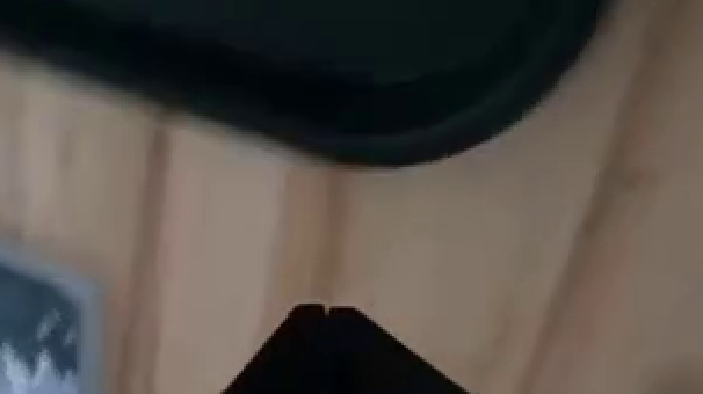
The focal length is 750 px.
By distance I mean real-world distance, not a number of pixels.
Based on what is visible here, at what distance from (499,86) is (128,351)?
0.634ft

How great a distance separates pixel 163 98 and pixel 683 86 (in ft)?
0.498

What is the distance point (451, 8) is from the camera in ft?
0.692

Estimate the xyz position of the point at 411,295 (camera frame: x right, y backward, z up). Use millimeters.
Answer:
(19, -256, -33)

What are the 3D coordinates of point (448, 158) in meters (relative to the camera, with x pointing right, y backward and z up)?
(0.026, -0.215, 0.011)

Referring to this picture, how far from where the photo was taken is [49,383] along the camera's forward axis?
32.8cm

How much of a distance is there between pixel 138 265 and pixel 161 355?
0.136 ft

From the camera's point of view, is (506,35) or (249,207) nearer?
(506,35)

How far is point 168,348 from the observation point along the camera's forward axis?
30.1 centimetres

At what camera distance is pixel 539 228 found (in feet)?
0.769

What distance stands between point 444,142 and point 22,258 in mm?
196

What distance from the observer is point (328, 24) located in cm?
22.4

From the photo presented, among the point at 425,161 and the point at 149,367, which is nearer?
the point at 425,161

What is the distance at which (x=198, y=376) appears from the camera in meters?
0.301

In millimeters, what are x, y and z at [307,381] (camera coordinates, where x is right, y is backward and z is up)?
(-5, -80, -20)

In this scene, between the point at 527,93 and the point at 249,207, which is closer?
the point at 527,93

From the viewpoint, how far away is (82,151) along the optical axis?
0.279 meters

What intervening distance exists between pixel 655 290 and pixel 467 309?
5.6 centimetres

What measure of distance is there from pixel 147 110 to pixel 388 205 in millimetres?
91

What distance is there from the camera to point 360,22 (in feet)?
0.724

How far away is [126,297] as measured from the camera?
298 millimetres
